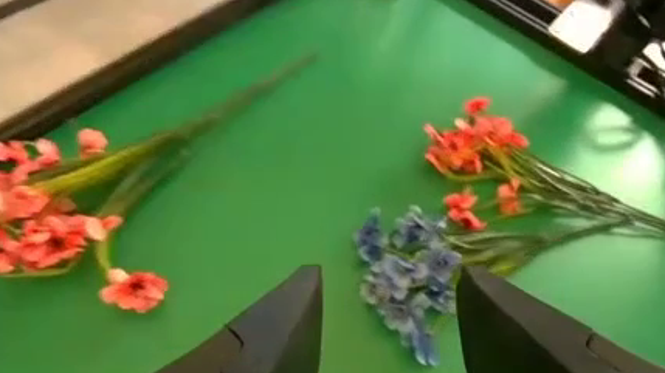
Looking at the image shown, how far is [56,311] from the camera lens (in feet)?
1.13

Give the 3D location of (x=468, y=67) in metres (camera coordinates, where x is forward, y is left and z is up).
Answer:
(0.607, -0.164, 0.143)

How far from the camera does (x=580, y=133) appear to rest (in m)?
0.58

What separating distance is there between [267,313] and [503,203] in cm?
44.2

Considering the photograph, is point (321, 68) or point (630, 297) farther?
point (321, 68)

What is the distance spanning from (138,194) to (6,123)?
0.13 m

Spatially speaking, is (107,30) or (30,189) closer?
(30,189)

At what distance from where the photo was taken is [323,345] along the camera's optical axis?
1.222 feet

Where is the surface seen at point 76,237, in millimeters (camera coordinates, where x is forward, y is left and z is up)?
(349, 180, -36)

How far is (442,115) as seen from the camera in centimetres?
55.1

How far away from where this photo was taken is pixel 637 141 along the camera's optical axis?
23.14 inches

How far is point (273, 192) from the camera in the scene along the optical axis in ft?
1.46

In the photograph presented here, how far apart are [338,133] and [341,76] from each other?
0.278ft

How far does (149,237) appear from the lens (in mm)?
393

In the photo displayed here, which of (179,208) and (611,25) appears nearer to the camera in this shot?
(179,208)

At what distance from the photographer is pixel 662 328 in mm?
445

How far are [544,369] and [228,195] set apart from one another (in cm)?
38.8

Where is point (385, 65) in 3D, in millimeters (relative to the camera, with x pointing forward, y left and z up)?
(579, -60, 138)

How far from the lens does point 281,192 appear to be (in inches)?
17.60

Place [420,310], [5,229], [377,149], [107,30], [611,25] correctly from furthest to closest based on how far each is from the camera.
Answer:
[107,30] > [611,25] > [377,149] > [420,310] > [5,229]

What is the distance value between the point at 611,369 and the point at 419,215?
402mm

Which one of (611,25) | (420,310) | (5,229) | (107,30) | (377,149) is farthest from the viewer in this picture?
(107,30)
